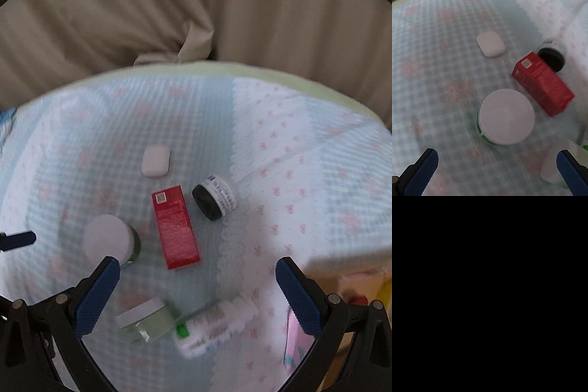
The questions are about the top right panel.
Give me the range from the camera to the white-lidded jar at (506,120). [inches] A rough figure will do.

7in.

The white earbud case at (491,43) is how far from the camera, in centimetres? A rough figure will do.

26cm.

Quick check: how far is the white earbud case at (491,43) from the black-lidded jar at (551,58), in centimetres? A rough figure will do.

12cm.

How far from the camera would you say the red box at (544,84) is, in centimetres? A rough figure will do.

20cm.

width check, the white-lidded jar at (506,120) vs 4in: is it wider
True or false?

False.

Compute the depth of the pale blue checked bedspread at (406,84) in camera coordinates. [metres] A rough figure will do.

0.22m.

